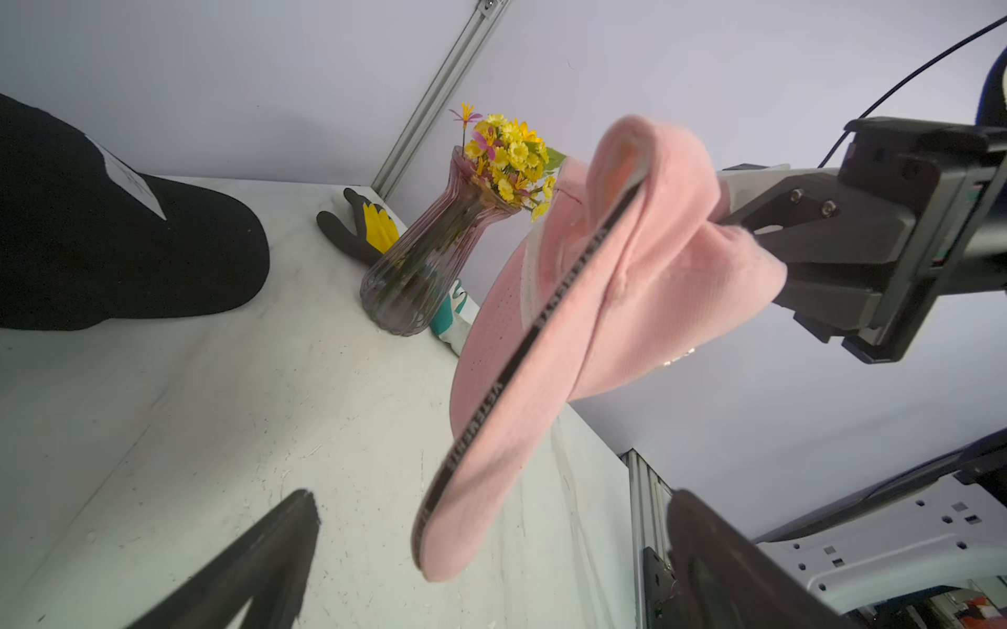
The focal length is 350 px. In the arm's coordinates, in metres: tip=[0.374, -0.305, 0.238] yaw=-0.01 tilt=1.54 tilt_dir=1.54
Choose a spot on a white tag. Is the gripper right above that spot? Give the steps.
White tag: at (131, 182)
Going straight down, the gripper lands at: (478, 525)
Offset right in the image ~ -0.243 m
Offset up in the image ~ 0.222 m
Image right, in the arm's axes = (cos(yaw), sin(yaw)) = (cos(-0.01), sin(-0.01)) = (1.000, -0.010)
Image up, in the arm's axes = (-sin(yaw), cos(yaw)) = (0.010, 1.000)
Move = offset right * image right + offset up * image up = -0.243 * (1.000, -0.010) + 0.222 * (0.010, 1.000) = (-0.241, 0.224) m
New position = tip + move = (0.374, -0.305) + (-0.241, 0.224) = (0.133, -0.081) m
Distance to move = sqrt((-0.241)**2 + 0.224**2) = 0.329 m
Lined up (within 0.02 m)? 0.329 >= 0.02, so no
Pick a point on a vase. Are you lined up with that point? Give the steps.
Vase: at (404, 286)
Going straight down, the gripper lands at: (478, 525)
Offset right in the image ~ -0.029 m
Offset up in the image ~ 0.333 m
Image right, in the arm's axes = (cos(yaw), sin(yaw)) = (cos(-0.01), sin(-0.01)) = (1.000, -0.010)
Image up, in the arm's axes = (-sin(yaw), cos(yaw)) = (0.010, 1.000)
Move = offset right * image right + offset up * image up = -0.029 * (1.000, -0.010) + 0.333 * (0.010, 1.000) = (-0.026, 0.333) m
New position = tip + move = (0.374, -0.305) + (-0.026, 0.333) = (0.348, 0.028) m
Distance to move = sqrt((-0.026)**2 + 0.333**2) = 0.334 m
Lined up (within 0.02 m)? 0.334 >= 0.02, so no
